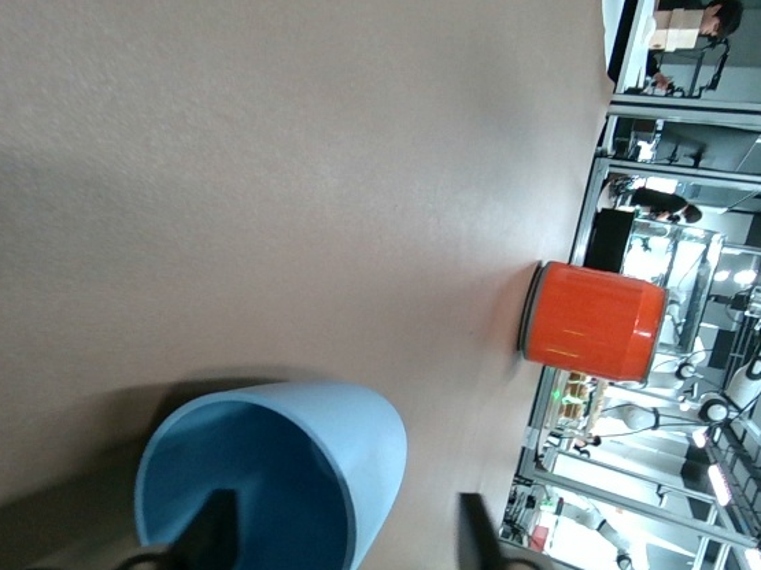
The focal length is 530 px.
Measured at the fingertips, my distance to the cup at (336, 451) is 2.9 centimetres.
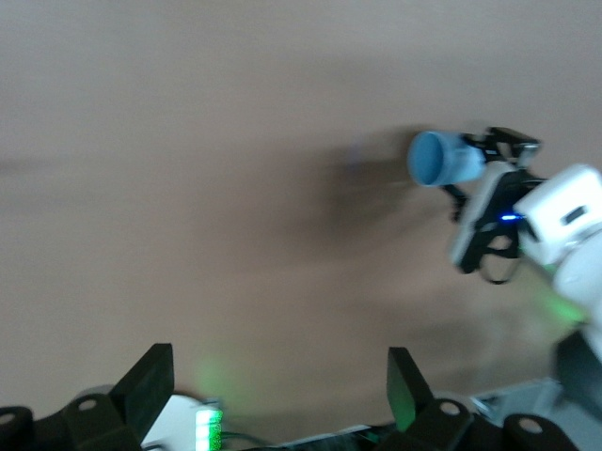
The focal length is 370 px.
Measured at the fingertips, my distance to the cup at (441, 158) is 41.5 centimetres.
